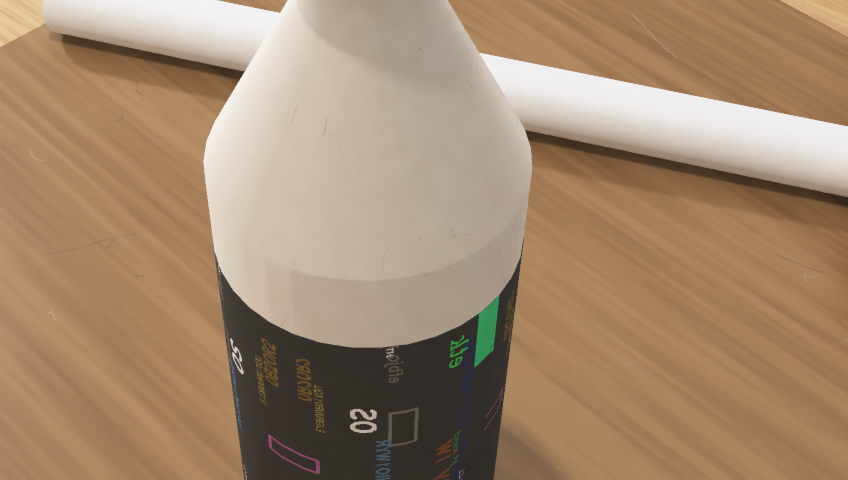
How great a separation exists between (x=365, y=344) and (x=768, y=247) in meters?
0.24

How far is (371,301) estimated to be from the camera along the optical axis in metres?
0.27

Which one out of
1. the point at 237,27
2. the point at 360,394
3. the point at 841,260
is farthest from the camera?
the point at 237,27

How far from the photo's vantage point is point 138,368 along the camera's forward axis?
0.43m

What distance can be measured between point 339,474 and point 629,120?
0.22 m

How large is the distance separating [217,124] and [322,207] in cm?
3.8

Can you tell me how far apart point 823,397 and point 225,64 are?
0.831ft

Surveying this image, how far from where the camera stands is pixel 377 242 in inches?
10.25

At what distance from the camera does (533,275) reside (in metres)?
0.47

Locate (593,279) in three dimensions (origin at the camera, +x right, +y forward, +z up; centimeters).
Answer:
(5.9, 46.6, -1.4)

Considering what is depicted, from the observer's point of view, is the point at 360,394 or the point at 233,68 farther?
the point at 233,68

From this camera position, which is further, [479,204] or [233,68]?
[233,68]

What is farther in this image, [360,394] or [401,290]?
[360,394]

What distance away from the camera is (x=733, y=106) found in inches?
19.33

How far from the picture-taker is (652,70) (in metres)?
0.54

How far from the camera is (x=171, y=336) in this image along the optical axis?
44.4 cm

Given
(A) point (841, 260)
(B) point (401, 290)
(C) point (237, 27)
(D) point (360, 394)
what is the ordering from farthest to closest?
(C) point (237, 27) > (A) point (841, 260) > (D) point (360, 394) > (B) point (401, 290)

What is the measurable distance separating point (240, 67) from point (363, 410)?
0.836ft

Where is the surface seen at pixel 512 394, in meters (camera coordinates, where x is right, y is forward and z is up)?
(0.028, 0.433, -0.050)

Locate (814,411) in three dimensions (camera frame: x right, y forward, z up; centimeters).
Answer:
(12.5, 43.2, -5.5)

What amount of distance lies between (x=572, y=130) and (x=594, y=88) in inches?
0.68

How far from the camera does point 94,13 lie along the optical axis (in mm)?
523

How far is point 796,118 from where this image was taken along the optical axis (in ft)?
1.60
